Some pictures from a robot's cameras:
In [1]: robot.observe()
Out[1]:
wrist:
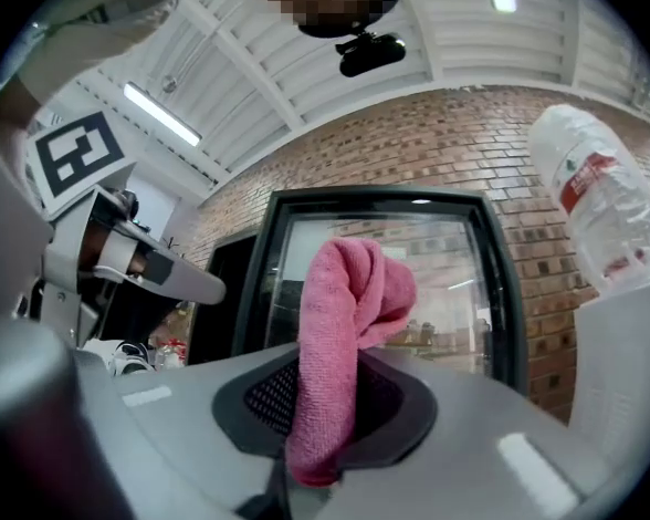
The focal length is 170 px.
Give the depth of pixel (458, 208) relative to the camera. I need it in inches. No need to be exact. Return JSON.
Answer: {"value_in": 8}
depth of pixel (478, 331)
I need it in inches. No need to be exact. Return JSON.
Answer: {"value_in": 6}
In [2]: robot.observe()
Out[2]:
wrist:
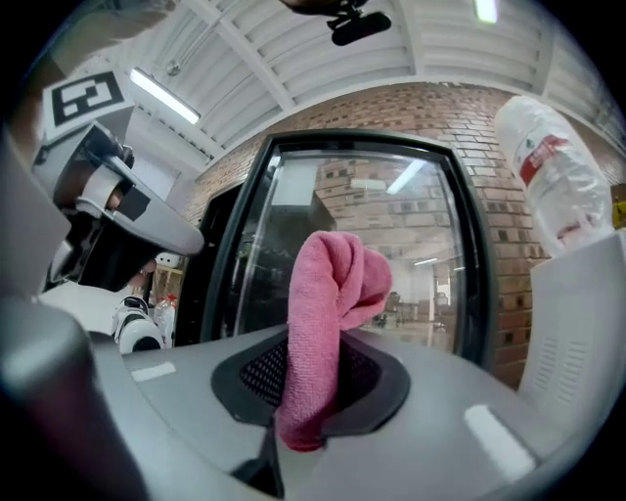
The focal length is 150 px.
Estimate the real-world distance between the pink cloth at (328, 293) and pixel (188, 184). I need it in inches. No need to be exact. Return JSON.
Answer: {"value_in": 144}
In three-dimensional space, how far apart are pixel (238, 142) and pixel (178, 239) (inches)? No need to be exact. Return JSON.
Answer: {"value_in": 96}
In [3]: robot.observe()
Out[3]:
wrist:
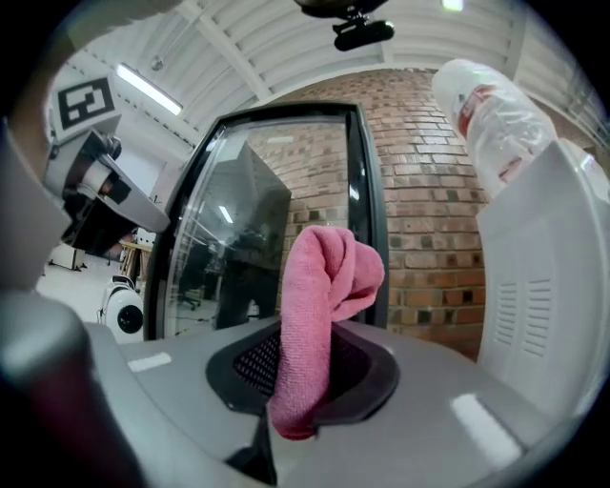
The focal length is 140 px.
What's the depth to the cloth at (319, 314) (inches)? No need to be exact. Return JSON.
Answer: {"value_in": 3}
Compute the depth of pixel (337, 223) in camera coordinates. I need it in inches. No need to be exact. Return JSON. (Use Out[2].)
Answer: {"value_in": 8}
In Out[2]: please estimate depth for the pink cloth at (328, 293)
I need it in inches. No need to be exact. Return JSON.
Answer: {"value_in": 4}
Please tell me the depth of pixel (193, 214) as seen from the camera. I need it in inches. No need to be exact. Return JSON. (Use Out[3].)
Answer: {"value_in": 9}
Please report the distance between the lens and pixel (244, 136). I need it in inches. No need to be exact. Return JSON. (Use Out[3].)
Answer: {"value_in": 11}
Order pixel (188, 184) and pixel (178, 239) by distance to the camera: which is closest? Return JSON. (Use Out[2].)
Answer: {"value": "pixel (178, 239)"}
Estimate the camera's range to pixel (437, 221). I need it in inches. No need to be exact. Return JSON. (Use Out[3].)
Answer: {"value_in": 15}
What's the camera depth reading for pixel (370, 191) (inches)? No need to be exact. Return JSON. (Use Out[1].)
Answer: {"value_in": 9}
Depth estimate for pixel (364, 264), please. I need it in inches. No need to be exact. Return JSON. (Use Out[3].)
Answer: {"value_in": 4}
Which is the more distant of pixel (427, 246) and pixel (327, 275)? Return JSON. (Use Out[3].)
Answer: {"value": "pixel (427, 246)"}
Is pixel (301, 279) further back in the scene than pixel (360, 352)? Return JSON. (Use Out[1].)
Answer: {"value": true}
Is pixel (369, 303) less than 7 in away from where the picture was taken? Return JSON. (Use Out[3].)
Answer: {"value": true}
